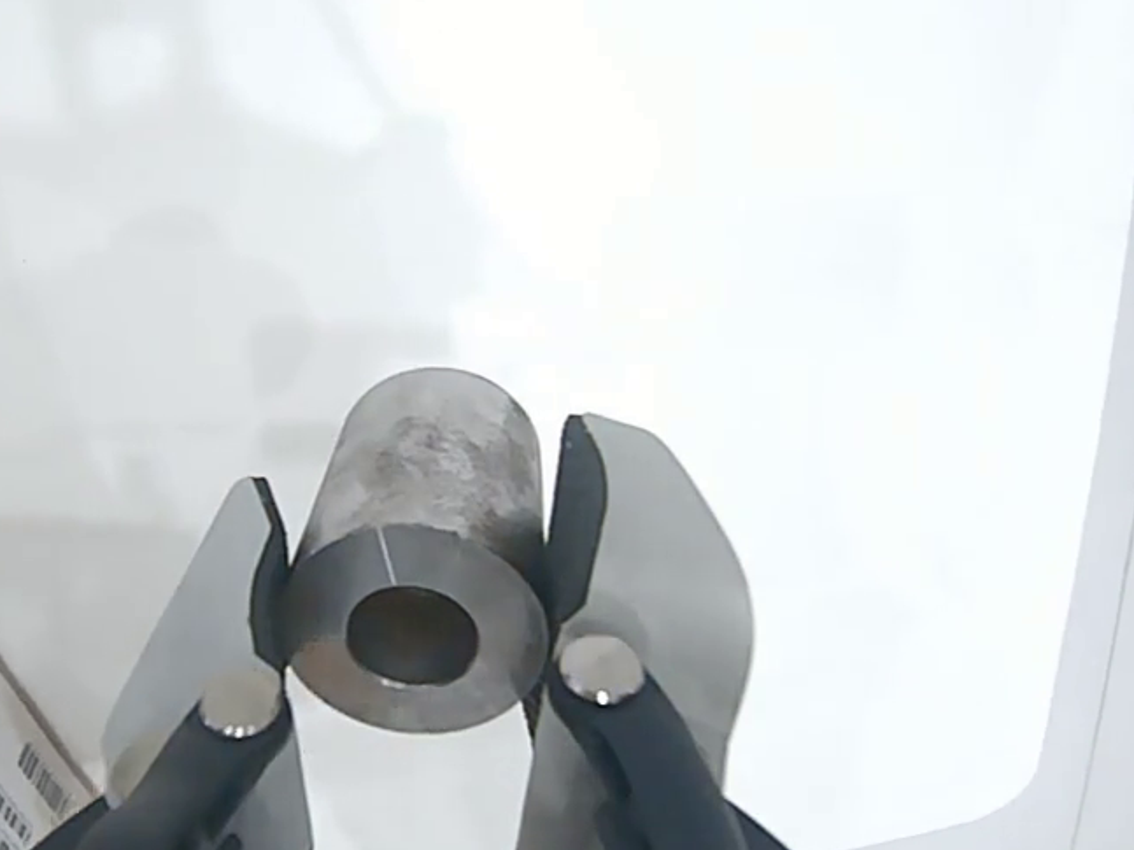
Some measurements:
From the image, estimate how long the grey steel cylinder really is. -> 2.1 inches.
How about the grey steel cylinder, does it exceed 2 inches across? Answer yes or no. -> No.
